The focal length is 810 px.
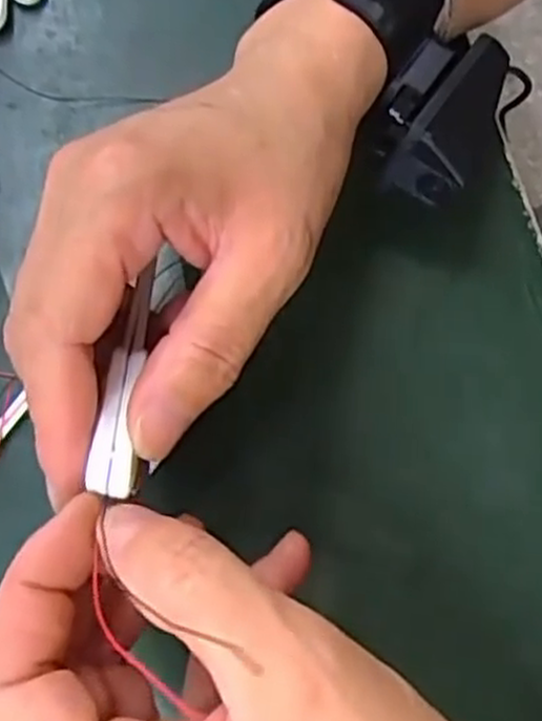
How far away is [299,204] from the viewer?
215 millimetres

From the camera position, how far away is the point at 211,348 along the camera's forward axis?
20.4cm

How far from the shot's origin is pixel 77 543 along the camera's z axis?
0.639 feet

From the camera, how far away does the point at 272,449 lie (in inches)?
11.21

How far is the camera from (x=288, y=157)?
0.709 ft

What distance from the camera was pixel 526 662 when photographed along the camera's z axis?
0.265m

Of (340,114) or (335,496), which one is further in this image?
(335,496)

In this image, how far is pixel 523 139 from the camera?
1136 millimetres

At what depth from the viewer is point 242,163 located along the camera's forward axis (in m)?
0.210

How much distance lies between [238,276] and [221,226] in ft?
0.048

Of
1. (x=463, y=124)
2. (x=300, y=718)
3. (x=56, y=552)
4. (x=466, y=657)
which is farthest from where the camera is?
(x=463, y=124)

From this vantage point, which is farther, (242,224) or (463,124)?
(463,124)

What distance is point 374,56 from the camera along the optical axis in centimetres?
24.6

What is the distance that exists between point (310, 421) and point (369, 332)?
1.53 inches

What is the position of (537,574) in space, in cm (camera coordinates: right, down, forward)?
(8.7, 6.9, 27.3)

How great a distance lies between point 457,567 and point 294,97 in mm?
161

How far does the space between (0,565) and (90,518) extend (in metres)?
0.095

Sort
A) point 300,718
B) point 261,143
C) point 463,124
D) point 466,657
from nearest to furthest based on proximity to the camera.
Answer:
point 300,718 → point 261,143 → point 466,657 → point 463,124

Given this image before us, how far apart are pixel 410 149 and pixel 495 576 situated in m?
0.143

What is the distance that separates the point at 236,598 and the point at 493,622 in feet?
0.419

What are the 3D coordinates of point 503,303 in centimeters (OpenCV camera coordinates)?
(8.6, -2.1, 29.9)

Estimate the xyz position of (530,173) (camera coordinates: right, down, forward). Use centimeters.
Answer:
(36.4, -26.2, 111.1)

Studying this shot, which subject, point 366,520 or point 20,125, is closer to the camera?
point 366,520
